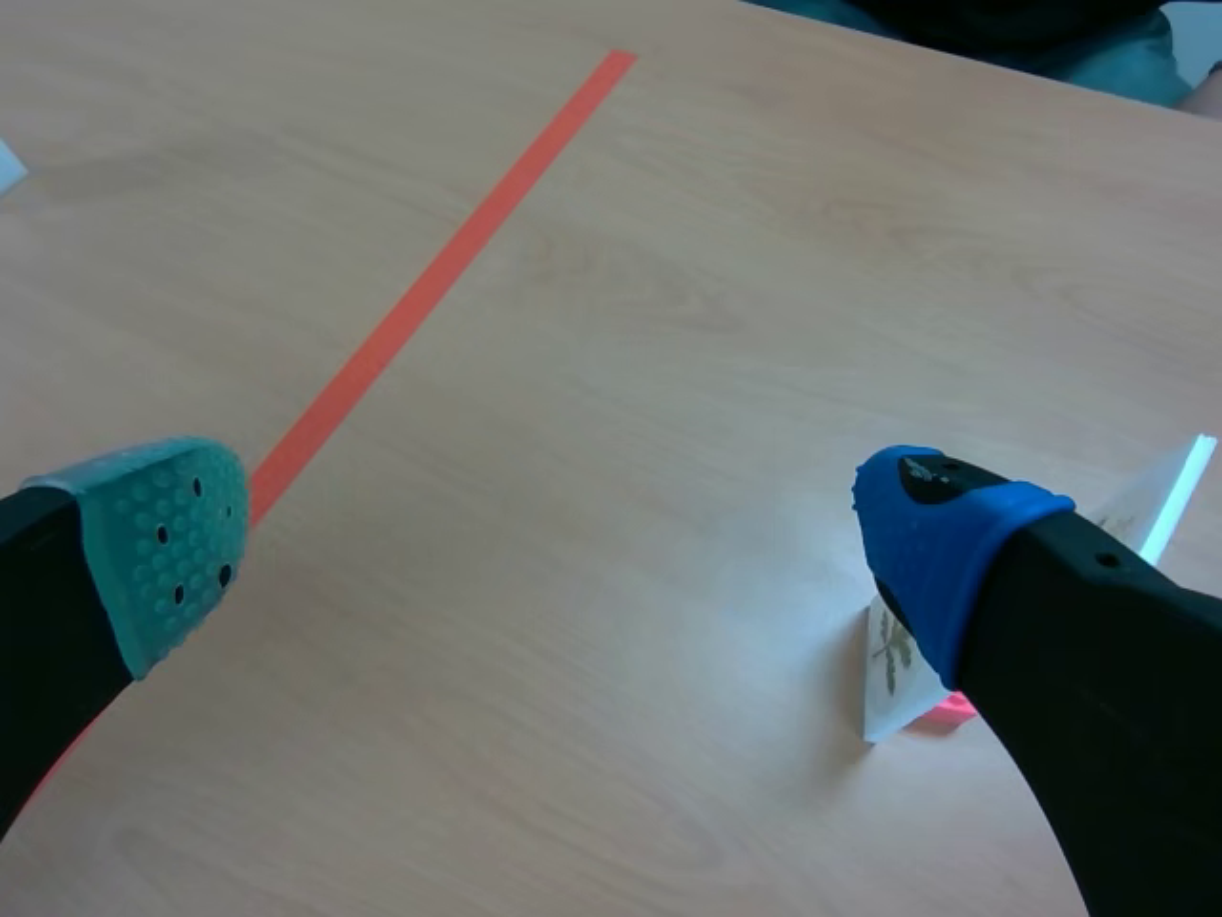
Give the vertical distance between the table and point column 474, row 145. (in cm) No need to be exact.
0
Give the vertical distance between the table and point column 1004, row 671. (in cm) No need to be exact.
22
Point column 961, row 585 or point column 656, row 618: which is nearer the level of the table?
point column 656, row 618
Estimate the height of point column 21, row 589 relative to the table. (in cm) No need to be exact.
24
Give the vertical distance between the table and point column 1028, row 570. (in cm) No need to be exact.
23
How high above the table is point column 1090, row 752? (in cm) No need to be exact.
23
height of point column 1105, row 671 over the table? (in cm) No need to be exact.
24
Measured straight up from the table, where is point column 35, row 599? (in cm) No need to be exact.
23
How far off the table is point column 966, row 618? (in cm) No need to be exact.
22
